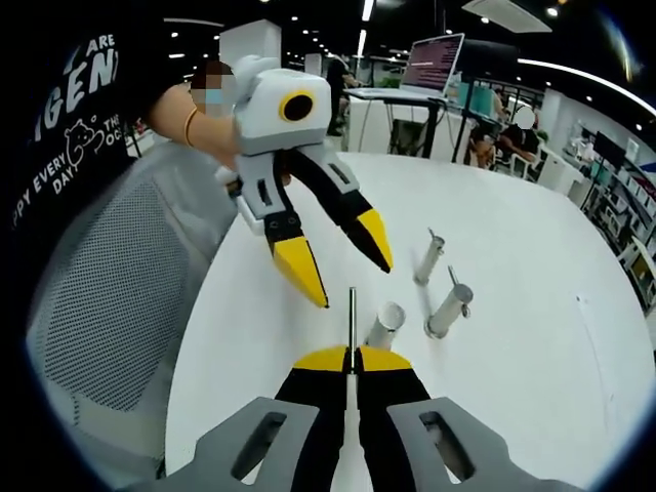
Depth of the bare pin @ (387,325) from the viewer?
It's about 0.132 meters away.

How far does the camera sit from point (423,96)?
Approximately 0.450 meters.

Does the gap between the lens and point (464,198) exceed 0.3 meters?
yes

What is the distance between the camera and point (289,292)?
Around 0.223 meters.

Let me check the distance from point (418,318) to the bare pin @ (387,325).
It comes to 0.089 meters.

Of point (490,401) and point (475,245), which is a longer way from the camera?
Point (475,245) is further.

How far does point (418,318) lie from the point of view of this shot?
0.204 meters or so.

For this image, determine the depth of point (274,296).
Roughly 0.218 meters.

